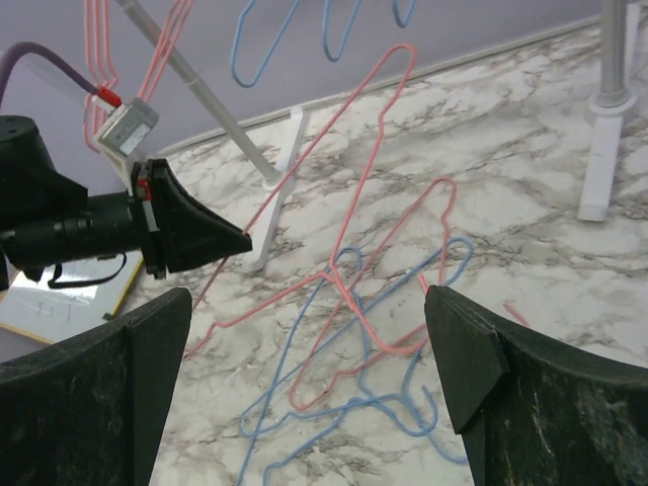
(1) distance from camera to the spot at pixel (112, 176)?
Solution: 101.6 cm.
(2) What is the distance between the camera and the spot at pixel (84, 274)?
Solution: 78.3 cm.
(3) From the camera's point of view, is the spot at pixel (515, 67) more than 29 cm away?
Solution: Yes.
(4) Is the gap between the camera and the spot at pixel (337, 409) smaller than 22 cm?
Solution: No.
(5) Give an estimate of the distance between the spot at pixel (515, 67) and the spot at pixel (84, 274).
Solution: 87.7 cm.
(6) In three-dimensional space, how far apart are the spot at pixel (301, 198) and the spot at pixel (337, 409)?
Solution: 37.0 cm.
